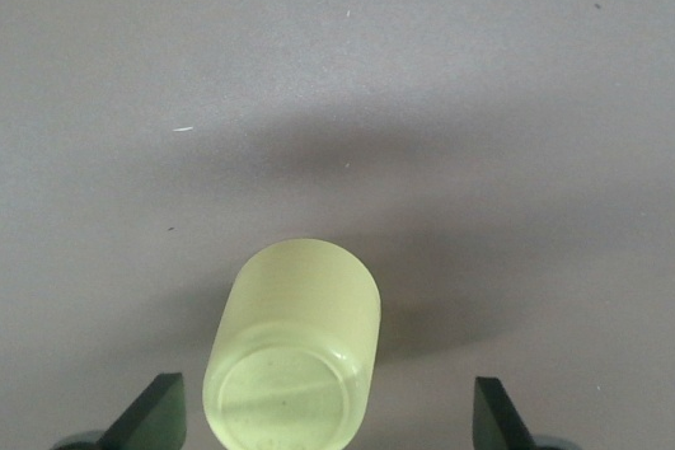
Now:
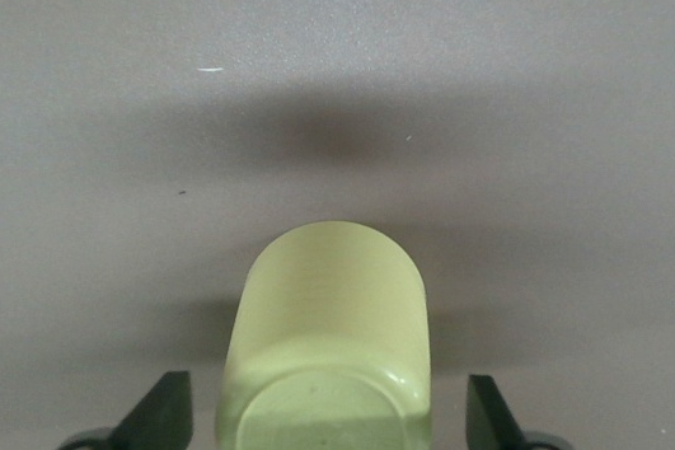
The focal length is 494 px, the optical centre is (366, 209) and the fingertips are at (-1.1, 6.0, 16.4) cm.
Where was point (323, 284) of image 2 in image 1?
[281, 286]
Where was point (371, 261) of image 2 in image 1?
[322, 267]
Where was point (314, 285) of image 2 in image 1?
[274, 287]
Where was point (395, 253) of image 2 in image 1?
[346, 260]
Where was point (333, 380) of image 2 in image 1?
[286, 355]
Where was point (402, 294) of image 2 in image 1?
[348, 290]
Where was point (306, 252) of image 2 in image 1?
[273, 265]
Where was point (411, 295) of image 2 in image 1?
[357, 291]
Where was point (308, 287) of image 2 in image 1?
[268, 289]
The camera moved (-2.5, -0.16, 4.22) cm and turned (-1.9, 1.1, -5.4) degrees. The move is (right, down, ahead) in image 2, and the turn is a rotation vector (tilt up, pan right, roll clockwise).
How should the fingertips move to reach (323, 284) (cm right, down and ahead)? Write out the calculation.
In image 1: (281, 286)
Lens distortion: small
Corrected for the turn = (281, 286) rotated by (1.9, -1.1, 5.4) degrees = (265, 261)
Disparity in x = 265 - 323 = -58 px
Pixels from centre = 265 - 366 = -101 px
Depth = (focal length × move right - pixels from centre × move ahead) / disparity = (494 × (-2.5) - (-101) × 4.22) / (-58) = (-1235 - (-426.22)) / (-58) = -808.78 / (-58) = 13.9 cm
Right of the camera = (x - centre x) × depth / focal length = (323 - 366) × 13.9 / 494 = -1.2 cm
Down from the camera = (y - centre y) × depth / focal length = (284 - 209) × 13.9 / 494 = 2.1 cm
From the fingertips = (right, down, depth) - fingertips = (-1.2, 2.1, 13.9) - (-1.1, 6.0, 16.4) = (-0.1, -3.9, -2.5) cm
Between the fingers? no
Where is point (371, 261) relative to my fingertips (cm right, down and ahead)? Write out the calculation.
In image 1: (322, 267)
Lens distortion: small
Corrected for the turn = (322, 267) rotated by (1.9, -1.1, 5.4) degrees = (308, 246)
Disparity in x = 308 - 371 = -63 px
Pixels from centre = 308 - 366 = -58 px
Depth = (focal length × move right - pixels from centre × move ahead) / disparity = (494 × (-2.5) - (-58) × 4.22) / (-63) = (-1235 - (-244.76)) / (-63) = -990.24 / (-63) = 15.7 cm
Right of the camera = (x - centre x) × depth / focal length = (371 - 366) × 15.7 / 494 = 0.2 cm
Down from the camera = (y - centre y) × depth / focal length = (261 - 209) × 15.7 / 494 = 1.7 cm
From the fingertips = (right, down, depth) - fingertips = (0.2, 1.7, 15.7) - (-1.1, 6.0, 16.4) = (1.3, -4.3, -0.7) cm
Between the fingers? no
